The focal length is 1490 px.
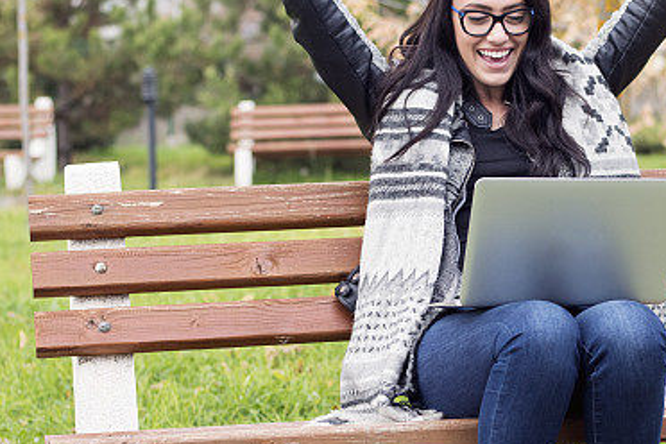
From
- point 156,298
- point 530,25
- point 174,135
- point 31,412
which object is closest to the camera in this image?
point 530,25

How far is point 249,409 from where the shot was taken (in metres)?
4.61

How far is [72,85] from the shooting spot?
52.3 ft

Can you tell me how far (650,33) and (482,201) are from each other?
898mm

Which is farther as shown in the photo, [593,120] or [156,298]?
[156,298]

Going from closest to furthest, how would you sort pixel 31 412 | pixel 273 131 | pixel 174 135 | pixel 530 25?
1. pixel 530 25
2. pixel 31 412
3. pixel 273 131
4. pixel 174 135

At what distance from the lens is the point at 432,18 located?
3330 mm

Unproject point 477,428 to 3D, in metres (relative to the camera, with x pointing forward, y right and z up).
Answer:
(2.92, 0.28, -0.41)

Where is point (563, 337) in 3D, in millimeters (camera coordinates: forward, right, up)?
(2830, 441, -222)

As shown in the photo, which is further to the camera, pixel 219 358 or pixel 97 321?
pixel 219 358

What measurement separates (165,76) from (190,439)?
12.8 metres

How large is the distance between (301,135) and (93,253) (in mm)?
10337

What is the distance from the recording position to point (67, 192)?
3355 mm

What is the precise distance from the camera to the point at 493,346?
2.91 metres

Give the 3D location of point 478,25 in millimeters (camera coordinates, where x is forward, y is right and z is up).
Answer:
(3265, 320, 430)

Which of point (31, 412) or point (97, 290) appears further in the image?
point (31, 412)

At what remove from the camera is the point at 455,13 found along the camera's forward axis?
331cm

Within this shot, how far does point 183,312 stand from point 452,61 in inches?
32.0

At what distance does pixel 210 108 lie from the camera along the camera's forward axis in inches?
589

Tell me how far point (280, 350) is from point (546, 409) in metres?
2.69

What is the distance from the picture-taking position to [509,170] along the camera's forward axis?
10.9 ft

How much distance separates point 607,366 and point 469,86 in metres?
0.83

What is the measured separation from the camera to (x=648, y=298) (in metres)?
3.00
